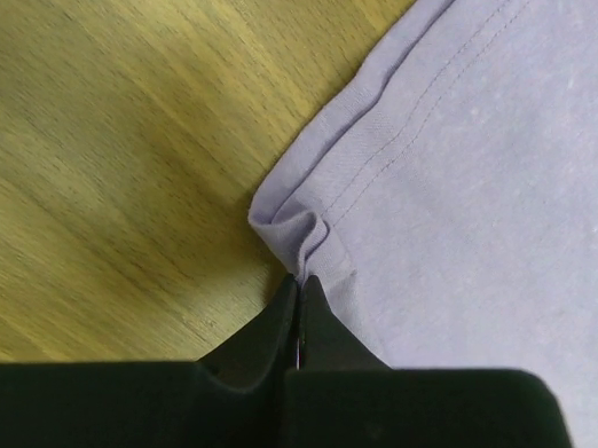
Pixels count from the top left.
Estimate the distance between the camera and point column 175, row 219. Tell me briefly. Roughly 0.146m from the viewpoint.
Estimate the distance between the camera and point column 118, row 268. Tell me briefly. Roughly 0.146m from the viewpoint.
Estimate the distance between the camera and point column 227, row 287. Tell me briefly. Roughly 0.157m from the viewpoint.
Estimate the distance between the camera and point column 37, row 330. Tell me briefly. Roughly 0.145m from the viewpoint.
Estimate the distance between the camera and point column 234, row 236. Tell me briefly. Roughly 0.152m from the viewpoint.
